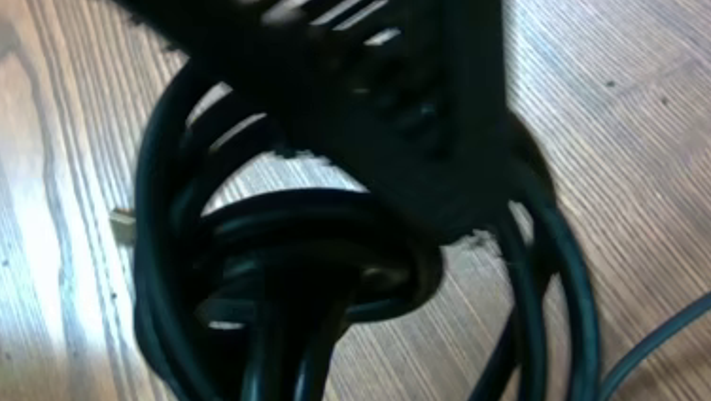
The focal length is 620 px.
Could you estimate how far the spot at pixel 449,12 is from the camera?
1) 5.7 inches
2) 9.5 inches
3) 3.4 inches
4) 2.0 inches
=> 3)
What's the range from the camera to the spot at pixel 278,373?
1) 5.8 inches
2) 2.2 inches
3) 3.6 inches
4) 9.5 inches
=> 3)
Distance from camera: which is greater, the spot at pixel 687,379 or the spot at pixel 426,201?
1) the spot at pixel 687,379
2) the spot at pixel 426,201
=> 1)
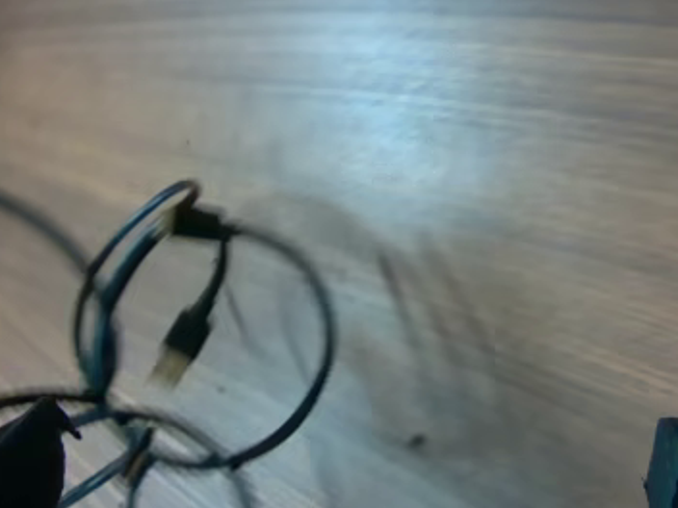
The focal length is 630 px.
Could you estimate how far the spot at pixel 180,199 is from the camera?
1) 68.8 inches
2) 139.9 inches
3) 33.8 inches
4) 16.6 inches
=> 4)
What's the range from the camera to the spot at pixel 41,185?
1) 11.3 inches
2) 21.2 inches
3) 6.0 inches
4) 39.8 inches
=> 2)
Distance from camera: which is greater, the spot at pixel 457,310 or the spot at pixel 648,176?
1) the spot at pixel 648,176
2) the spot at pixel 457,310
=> 2)
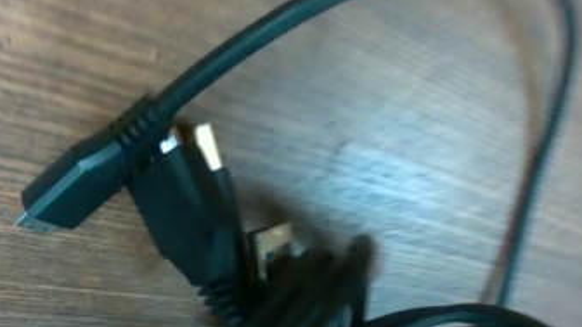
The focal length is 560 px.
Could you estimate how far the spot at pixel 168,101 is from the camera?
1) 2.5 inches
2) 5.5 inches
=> 2)
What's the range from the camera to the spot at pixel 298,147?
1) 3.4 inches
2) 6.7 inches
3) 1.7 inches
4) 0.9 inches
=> 2)
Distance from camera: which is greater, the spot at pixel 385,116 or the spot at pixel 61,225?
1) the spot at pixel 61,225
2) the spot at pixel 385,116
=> 2)
